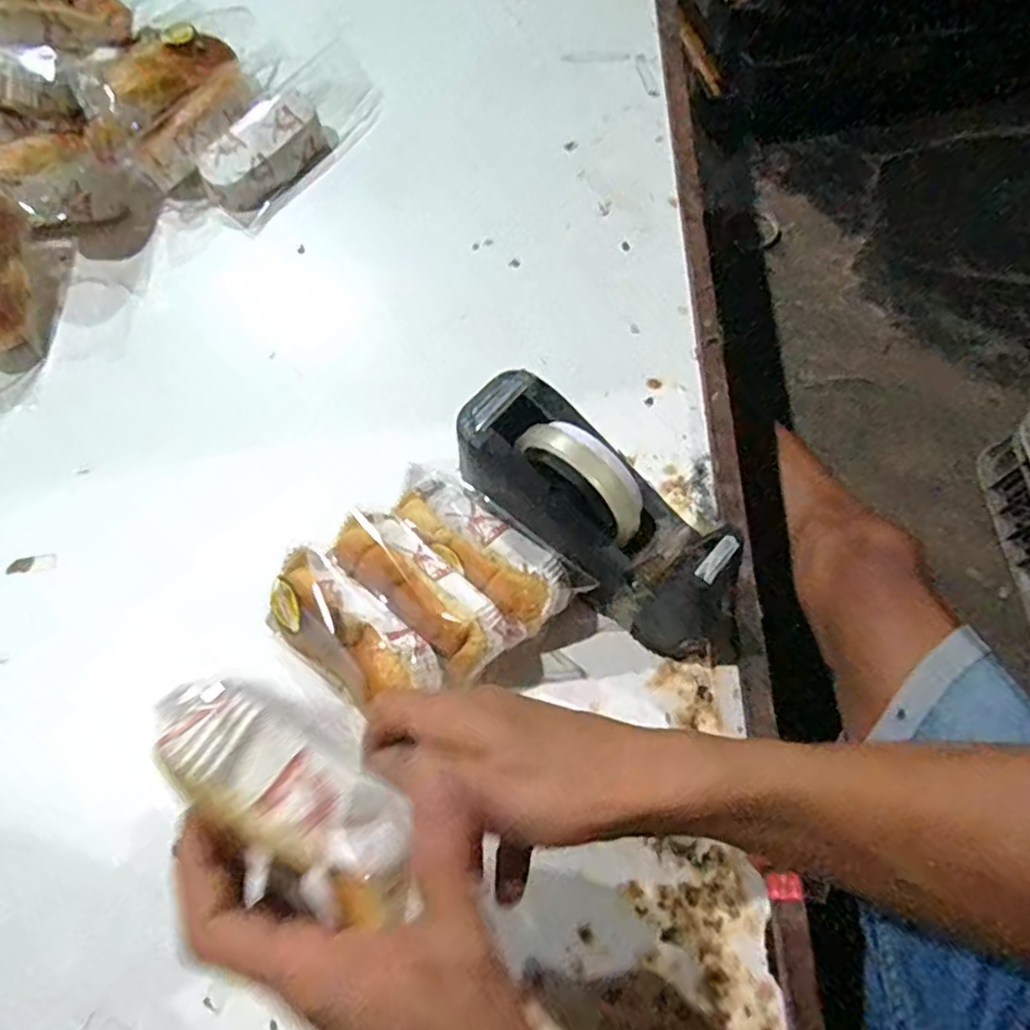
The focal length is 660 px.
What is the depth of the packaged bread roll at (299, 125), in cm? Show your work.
Edge pixels: (216, 207), (363, 69)
Physical span ~ 20.6 cm
Apparent span = sqrt((363 - 216)**2 + (207 - 69)**2) = 202 px
Depth = focal length * physical span / apparent span = 660 * 20.6 / 202 = 67.3 cm
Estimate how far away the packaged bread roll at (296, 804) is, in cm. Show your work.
Edge pixels: (198, 681), (384, 924)
Physical span ~ 11.0 cm
Apparent span = sqrt((384 - 198)**2 + (924 - 681)**2) = 306 px
Depth = focal length * physical span / apparent span = 660 * 11.0 / 306 = 23.7 cm
